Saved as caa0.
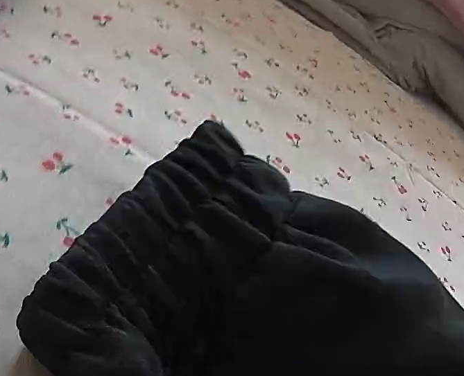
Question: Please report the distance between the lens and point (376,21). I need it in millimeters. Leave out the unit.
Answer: 644

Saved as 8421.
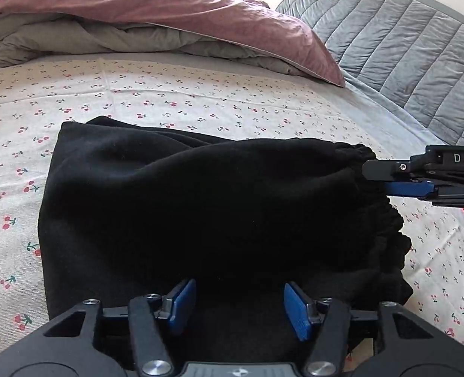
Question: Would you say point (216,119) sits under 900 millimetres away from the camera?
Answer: Yes.

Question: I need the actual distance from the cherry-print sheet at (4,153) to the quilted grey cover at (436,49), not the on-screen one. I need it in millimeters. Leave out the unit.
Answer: 1447

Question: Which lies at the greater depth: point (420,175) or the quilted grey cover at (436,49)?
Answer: quilted grey cover at (436,49)

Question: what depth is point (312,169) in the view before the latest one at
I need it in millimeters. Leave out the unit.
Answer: 361

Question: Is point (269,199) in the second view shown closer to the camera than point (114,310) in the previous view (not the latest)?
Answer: No.

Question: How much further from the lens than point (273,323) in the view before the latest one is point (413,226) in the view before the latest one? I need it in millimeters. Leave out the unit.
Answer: 232

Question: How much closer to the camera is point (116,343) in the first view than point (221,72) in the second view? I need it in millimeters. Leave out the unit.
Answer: 517

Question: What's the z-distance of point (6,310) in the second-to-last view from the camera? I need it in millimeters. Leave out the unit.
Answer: 171

